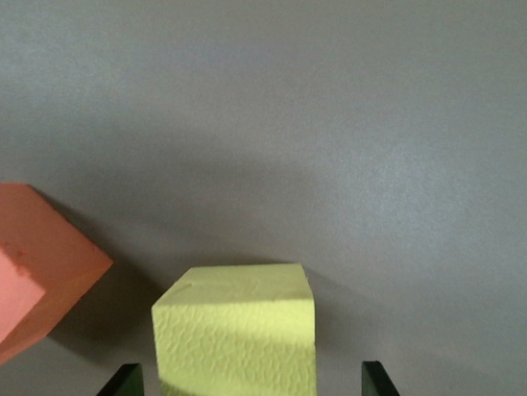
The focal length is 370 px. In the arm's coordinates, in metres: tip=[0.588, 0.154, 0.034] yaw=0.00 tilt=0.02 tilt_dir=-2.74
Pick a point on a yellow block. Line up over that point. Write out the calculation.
Yellow block: at (236, 366)
Going straight down, the gripper lands at: (253, 367)
Gap right in the image ≈ -0.003 m
Gap up in the image ≈ 0.016 m
Image right, in the arm's axes = (cos(yaw), sin(yaw)) = (cos(0.00), sin(0.00)) = (1.000, 0.000)
Image up, in the arm's axes = (-sin(yaw), cos(yaw)) = (0.000, 1.000)
Move = gap right × image right + gap up × image up = -0.003 × (1.000, 0.000) + 0.016 × (0.000, 1.000) = (-0.003, 0.016) m
Goal = tip + move = (0.588, 0.154) + (-0.003, 0.016) = (0.585, 0.170) m
Distance to move = √((-0.003)² + 0.016²) = 0.016 m
Lined up before the move (within 0.02 m)? 0.016 < 0.02, so yes
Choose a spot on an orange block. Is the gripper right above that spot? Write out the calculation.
Orange block: at (8, 288)
Going straight down, the gripper lands at: (253, 367)
Gap right in the image ≈ -0.091 m
Gap up in the image ≈ 0.042 m
Image right, in the arm's axes = (cos(yaw), sin(yaw)) = (cos(0.00), sin(0.00)) = (1.000, 0.000)
Image up, in the arm's axes = (-sin(yaw), cos(yaw)) = (0.000, 1.000)
Move = gap right × image right + gap up × image up = -0.091 × (1.000, 0.000) + 0.042 × (0.000, 1.000) = (-0.091, 0.042) m
Goal = tip + move = (0.588, 0.154) + (-0.091, 0.042) = (0.497, 0.196) m
Distance to move = √((-0.091)² + 0.042²) = 0.100 m
Lined up (within 0.02 m)? 0.100 ≥ 0.02, so no
